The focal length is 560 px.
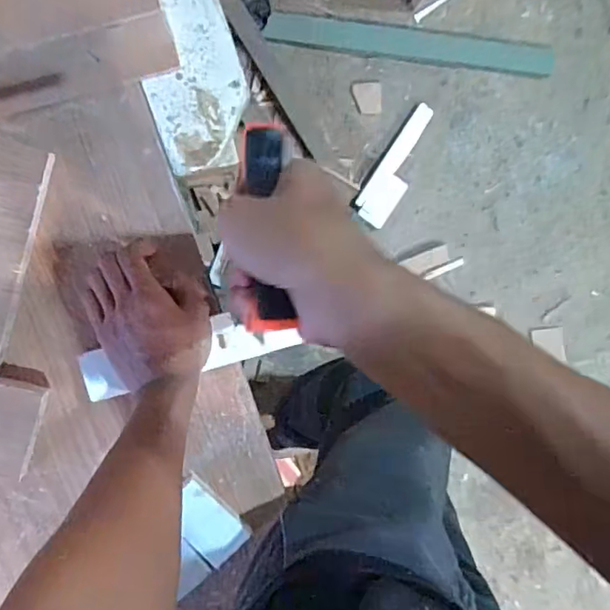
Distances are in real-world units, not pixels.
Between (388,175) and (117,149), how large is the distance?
0.82 m

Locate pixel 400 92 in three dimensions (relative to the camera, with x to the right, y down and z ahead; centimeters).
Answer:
(21.0, -46.7, 122.2)

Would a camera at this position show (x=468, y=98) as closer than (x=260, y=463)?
No

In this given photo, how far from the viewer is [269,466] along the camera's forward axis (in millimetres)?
541

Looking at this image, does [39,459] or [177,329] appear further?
[39,459]

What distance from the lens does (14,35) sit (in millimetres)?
377

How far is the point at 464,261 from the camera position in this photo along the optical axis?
1.28 m

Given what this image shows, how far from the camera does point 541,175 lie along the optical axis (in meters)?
1.27

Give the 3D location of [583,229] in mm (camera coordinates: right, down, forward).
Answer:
(655, -177, 1308)

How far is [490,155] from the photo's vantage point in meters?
1.26

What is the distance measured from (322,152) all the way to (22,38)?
0.89 m

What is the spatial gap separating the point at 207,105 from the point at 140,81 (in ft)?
0.20

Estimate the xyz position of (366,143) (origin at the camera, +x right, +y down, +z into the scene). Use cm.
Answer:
(13.4, -35.4, 122.6)

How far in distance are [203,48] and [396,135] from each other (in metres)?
0.80

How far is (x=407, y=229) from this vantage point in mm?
1276

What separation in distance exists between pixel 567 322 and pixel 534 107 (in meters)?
0.50

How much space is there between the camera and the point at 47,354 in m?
0.51

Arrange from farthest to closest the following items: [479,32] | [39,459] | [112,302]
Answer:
[479,32], [39,459], [112,302]

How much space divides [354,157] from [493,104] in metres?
0.34

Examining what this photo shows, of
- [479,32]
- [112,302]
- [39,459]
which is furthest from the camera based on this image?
[479,32]

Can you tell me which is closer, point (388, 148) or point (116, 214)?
point (116, 214)

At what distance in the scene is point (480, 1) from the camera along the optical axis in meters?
1.19

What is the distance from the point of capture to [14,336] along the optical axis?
1.631 feet
